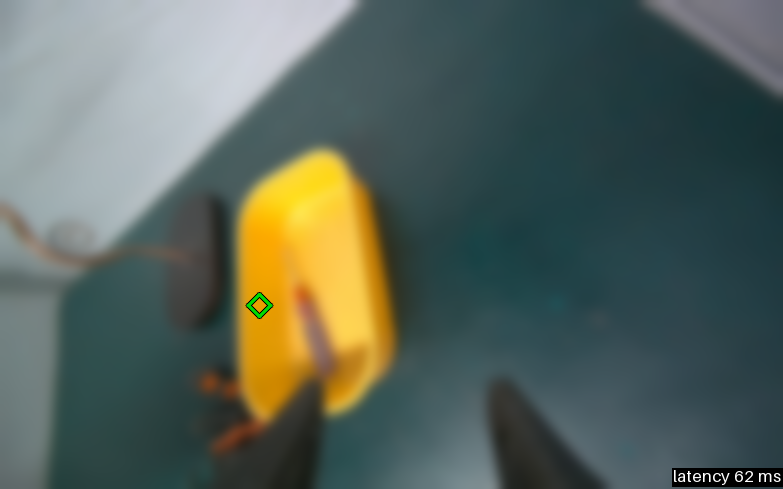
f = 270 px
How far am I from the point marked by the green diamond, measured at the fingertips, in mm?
284 mm
